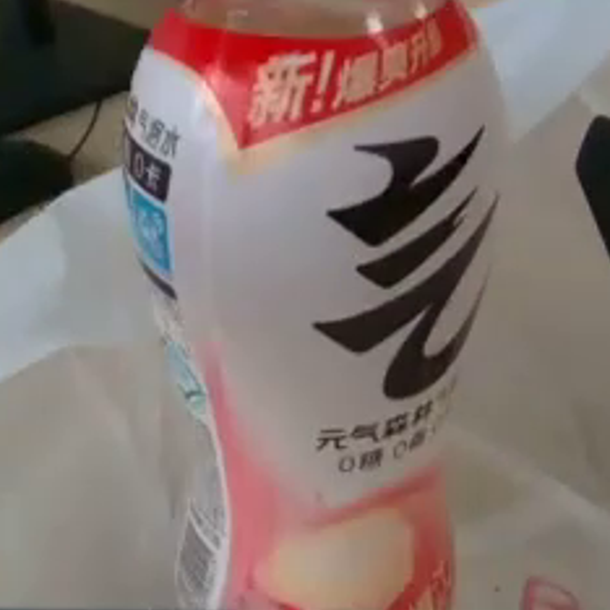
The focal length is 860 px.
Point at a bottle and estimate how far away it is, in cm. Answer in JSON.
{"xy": [314, 105], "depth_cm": 11.3}
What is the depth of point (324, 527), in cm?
15.1
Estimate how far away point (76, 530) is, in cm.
23.5
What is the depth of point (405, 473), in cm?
15.0
